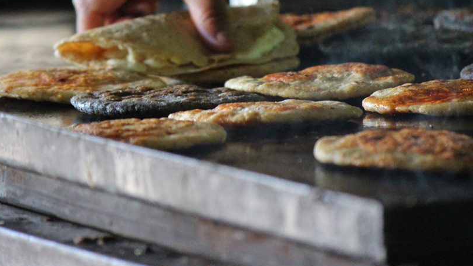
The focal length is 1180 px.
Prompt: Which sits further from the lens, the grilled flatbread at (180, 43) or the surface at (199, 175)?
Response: the grilled flatbread at (180, 43)

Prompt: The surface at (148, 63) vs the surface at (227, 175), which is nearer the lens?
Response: the surface at (227, 175)

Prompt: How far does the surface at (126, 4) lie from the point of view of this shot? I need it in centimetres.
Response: approx. 89.8 centimetres

